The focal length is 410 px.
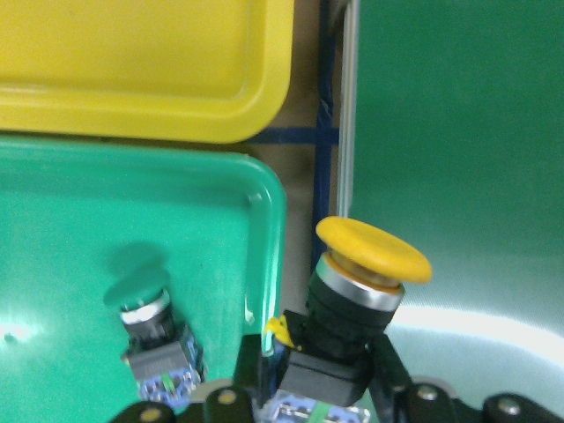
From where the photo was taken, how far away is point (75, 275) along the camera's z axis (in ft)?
0.836

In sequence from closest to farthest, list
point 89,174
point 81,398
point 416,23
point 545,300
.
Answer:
1. point 416,23
2. point 545,300
3. point 89,174
4. point 81,398

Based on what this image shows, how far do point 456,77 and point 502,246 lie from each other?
8.2 cm

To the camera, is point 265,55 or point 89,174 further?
point 89,174

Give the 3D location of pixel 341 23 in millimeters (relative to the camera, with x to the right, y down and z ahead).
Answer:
(29, -94, 204)

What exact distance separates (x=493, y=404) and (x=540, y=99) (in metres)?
0.143

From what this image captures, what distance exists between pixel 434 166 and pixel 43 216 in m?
0.224

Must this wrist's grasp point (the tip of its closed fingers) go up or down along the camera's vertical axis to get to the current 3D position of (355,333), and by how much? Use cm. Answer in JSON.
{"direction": "up", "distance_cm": 1.9}

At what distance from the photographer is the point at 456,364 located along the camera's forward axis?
0.672 feet

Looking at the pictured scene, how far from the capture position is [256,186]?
23.3cm

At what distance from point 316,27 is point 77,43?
13.6 centimetres

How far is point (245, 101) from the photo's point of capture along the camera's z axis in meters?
0.219

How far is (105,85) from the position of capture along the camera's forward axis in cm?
23.5

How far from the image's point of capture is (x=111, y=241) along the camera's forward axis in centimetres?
25.2

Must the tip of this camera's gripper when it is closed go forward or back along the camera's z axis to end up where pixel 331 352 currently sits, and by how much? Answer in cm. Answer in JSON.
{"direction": "back", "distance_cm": 2.4}

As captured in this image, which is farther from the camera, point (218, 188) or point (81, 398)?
point (81, 398)

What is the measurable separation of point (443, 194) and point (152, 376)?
188 millimetres

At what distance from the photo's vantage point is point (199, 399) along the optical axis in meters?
0.109

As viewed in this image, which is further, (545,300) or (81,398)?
(81,398)

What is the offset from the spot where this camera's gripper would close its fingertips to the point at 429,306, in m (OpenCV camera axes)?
(0.059, -0.012, 0.039)

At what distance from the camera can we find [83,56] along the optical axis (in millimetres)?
232

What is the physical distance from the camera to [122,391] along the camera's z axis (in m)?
0.270

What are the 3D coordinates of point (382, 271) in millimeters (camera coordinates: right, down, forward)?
(30, 18, 124)

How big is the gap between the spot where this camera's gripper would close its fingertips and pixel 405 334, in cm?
6.3

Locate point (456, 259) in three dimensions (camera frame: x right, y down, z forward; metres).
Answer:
(0.083, 0.023, 0.196)

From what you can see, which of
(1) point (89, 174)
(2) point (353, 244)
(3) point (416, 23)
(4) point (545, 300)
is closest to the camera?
(2) point (353, 244)

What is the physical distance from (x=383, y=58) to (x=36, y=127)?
17.5 cm
